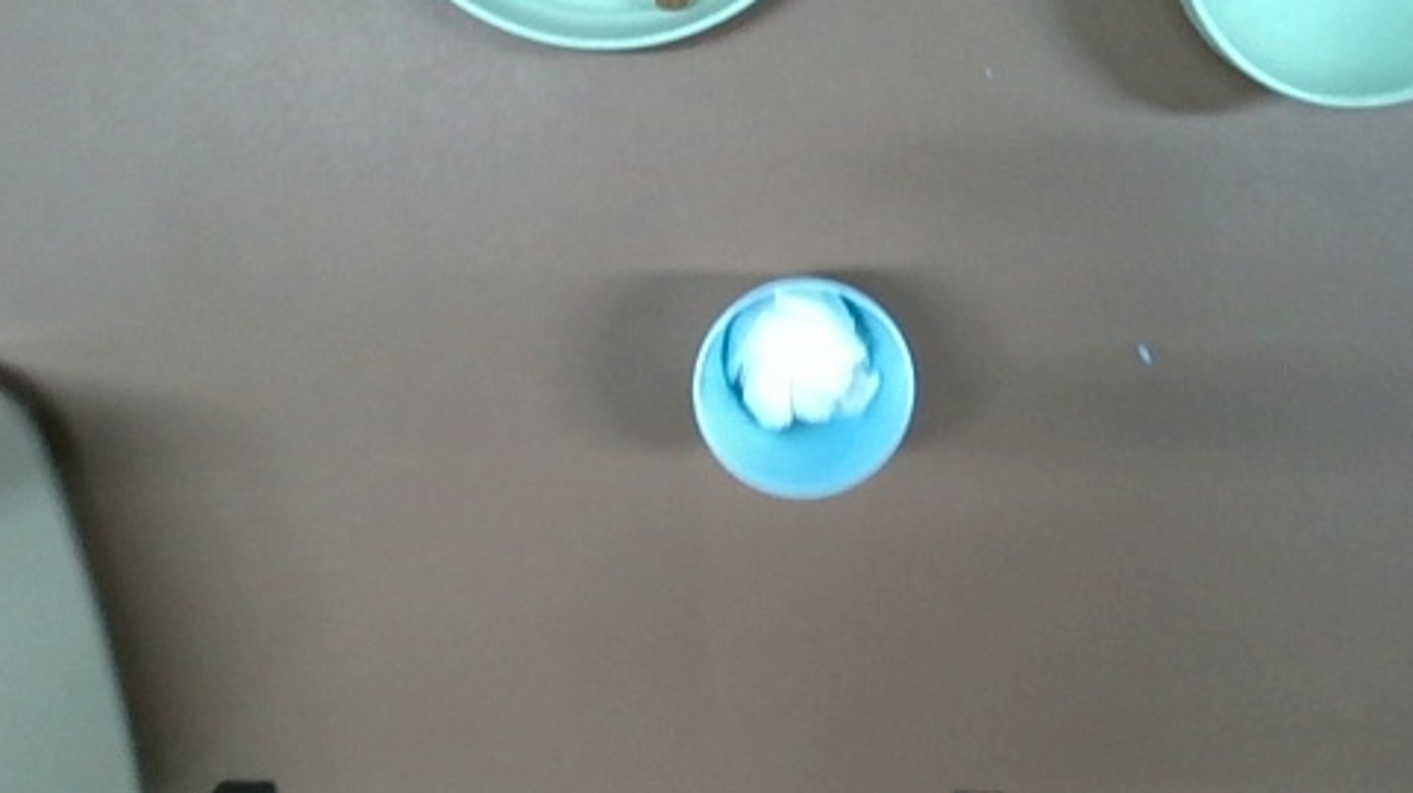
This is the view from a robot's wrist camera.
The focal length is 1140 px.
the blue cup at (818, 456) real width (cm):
8.2
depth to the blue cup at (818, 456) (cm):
43.2
